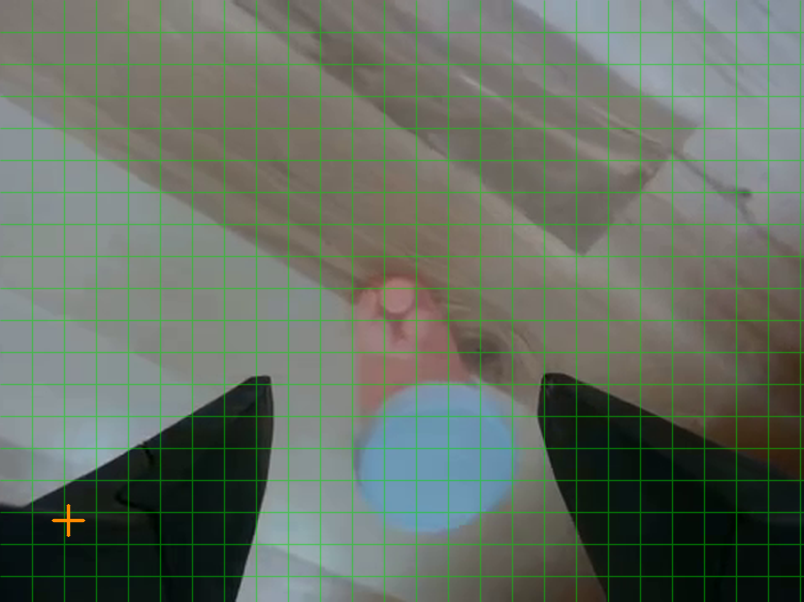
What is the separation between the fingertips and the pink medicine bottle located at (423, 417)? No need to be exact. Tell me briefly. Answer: About 3 cm straight-line.
